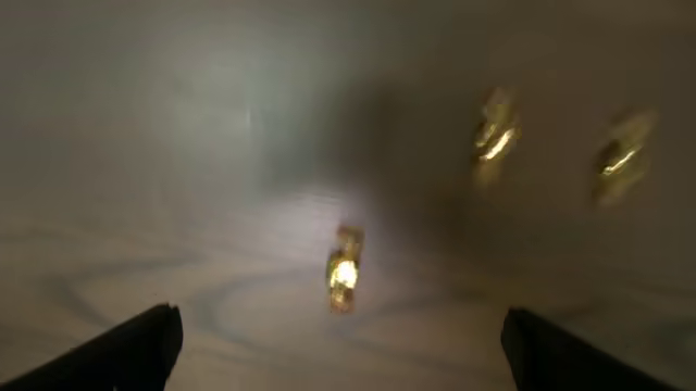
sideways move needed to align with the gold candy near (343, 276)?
left 0.4 centimetres
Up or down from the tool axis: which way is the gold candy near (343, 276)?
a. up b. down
b
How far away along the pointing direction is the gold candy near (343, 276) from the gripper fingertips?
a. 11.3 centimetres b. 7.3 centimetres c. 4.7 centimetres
a
